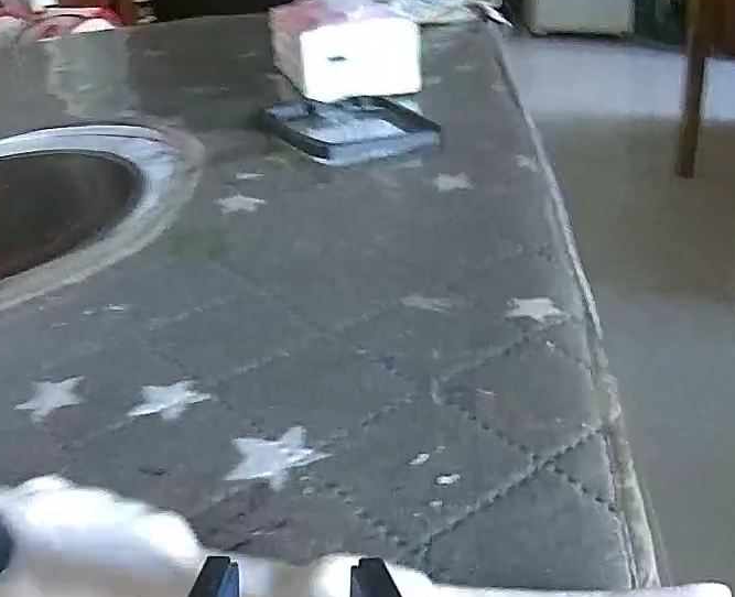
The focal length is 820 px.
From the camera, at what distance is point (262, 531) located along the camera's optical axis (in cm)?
22.9

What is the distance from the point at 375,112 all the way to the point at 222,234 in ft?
0.632

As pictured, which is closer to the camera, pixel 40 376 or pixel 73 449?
pixel 73 449

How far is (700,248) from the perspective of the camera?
1874 millimetres

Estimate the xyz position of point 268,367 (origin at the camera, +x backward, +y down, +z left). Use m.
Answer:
(-0.302, 0.025, 0.037)

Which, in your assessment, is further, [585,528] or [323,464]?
[323,464]

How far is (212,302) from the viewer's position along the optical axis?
13.70 inches

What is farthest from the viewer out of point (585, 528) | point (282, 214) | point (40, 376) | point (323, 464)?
point (282, 214)

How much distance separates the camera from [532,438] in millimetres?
261

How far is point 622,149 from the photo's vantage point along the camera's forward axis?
8.112 ft

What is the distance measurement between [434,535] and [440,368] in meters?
0.083

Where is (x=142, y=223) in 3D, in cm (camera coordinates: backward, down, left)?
(-42.8, -4.2, 12.0)

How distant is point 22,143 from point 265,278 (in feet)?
1.099

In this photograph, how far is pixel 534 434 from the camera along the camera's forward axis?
0.860 feet

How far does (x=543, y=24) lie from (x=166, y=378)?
12.682 ft

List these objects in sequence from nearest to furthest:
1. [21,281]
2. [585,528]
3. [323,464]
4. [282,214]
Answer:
[585,528]
[323,464]
[21,281]
[282,214]

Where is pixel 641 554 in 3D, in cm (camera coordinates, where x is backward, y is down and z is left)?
(-21.5, 7.1, -7.9)

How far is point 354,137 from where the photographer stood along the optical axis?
0.513 metres

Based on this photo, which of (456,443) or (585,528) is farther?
(456,443)

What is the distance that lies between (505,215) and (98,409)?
0.225 meters

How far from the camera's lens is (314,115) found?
0.557 m

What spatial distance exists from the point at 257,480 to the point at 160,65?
2.001ft

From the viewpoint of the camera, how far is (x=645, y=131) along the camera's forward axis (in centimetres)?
260.5
